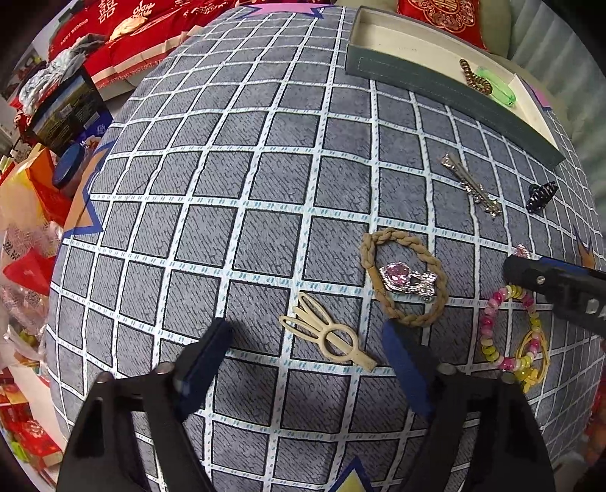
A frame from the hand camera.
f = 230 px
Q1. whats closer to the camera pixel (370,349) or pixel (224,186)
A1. Pixel (370,349).

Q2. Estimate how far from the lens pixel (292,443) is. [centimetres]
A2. 10.3 centimetres.

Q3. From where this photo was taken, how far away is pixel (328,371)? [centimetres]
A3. 11.4 centimetres.

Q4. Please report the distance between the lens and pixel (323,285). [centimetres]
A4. 12.5 centimetres.

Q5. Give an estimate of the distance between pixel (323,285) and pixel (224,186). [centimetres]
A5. 8.7 centimetres.

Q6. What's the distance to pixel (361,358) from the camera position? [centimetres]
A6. 11.4 centimetres.

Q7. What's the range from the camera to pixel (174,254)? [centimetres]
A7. 12.8 centimetres.

